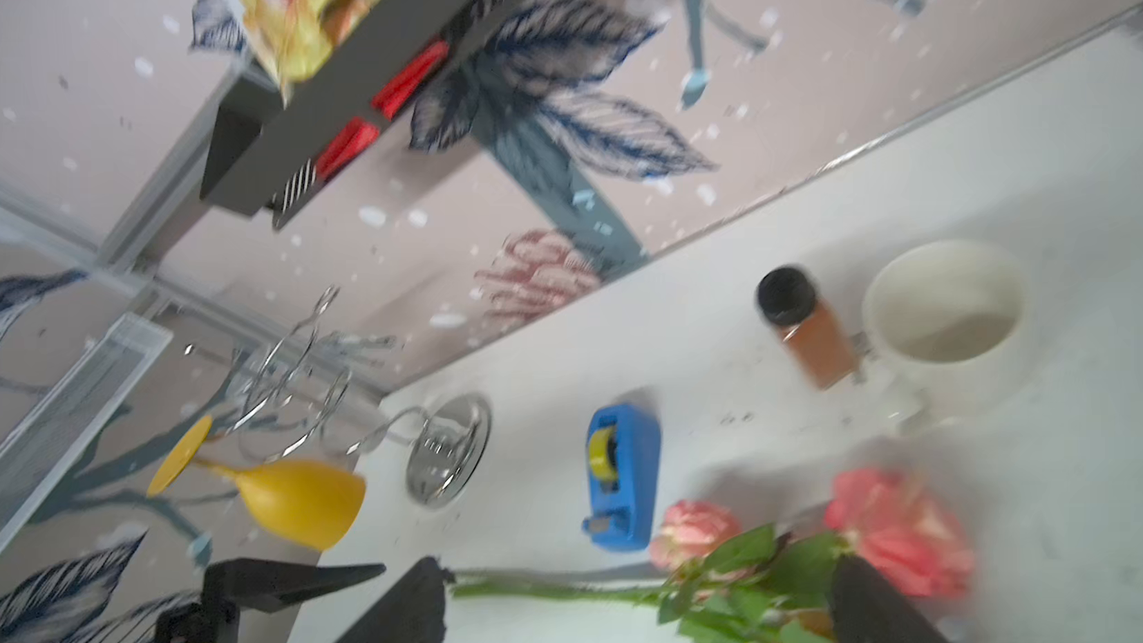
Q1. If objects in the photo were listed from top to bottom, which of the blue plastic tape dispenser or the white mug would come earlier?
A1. the white mug

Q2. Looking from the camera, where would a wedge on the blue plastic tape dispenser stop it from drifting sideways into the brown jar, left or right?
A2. right

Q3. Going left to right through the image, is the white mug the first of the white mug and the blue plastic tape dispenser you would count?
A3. no

